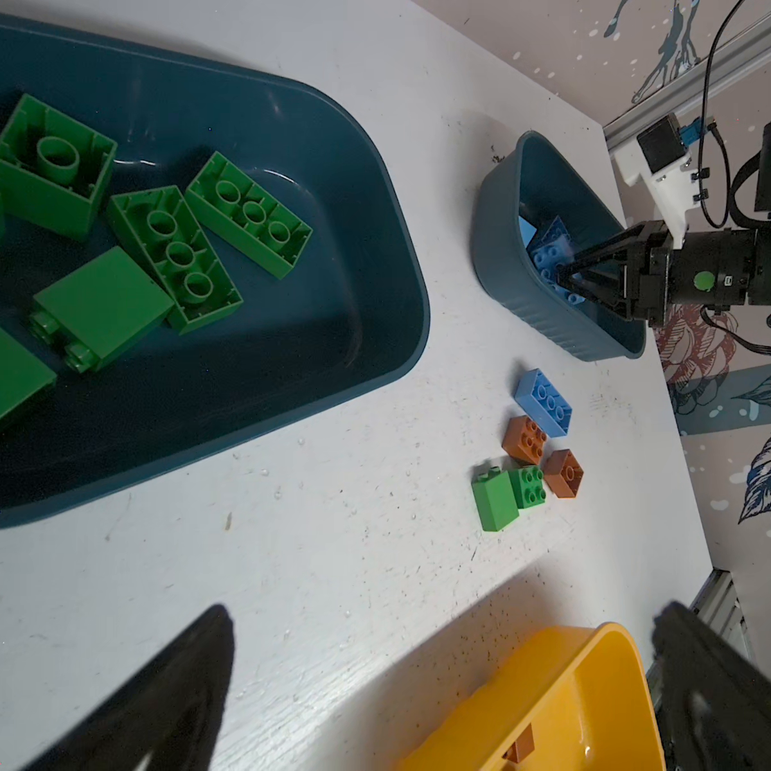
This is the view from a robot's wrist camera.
- Compared with panning left, does panning the camera right carry more or less chance of the green brick located at [234, 207] blocking the middle of the view?
- less
- If the brown lego located at [563, 472] and the green brick located at [234, 207] were accidentally swapped, on which side of the green brick located at [234, 207] would the brown lego located at [563, 472] then be, left or right?
- left
- If y counts upward from the bottom of the image, does min(y of the green brick located at [234, 207], y of the brown lego located at [563, 472]) equal the y of the green brick located at [234, 207]?
- no
- Sliding a ruler held flat across the picture from its top edge downward, which of the green brick located at [234, 207] or the brown lego located at [563, 472] does the ruler reach first?
- the green brick
